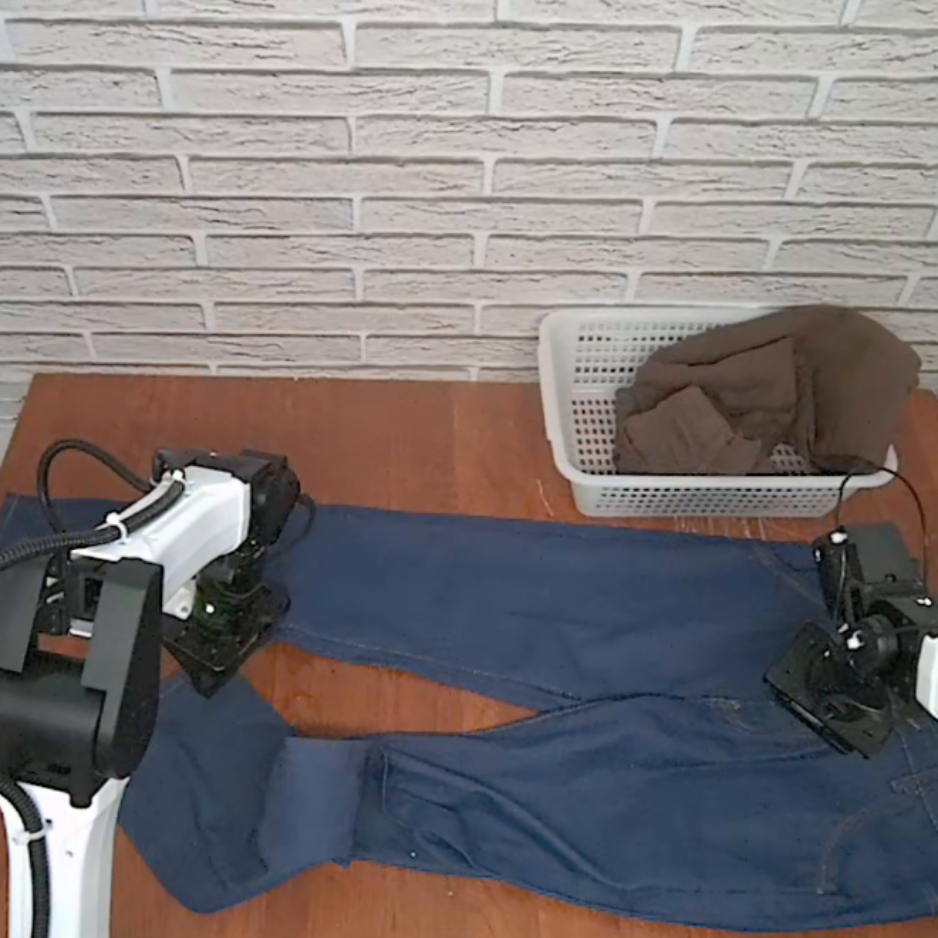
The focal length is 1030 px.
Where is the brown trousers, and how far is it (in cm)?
(795, 388), 113.0 cm
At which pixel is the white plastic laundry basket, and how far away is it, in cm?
(589, 357), 123.1 cm
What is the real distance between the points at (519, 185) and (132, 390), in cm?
52.4
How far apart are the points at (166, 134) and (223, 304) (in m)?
0.22
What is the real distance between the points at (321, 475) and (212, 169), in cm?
36.3
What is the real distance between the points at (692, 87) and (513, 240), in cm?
23.9
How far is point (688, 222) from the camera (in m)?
1.11
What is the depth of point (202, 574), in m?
0.84
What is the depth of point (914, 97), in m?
1.00
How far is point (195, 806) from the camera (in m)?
0.91
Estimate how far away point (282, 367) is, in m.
1.25
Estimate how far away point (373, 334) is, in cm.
122.6
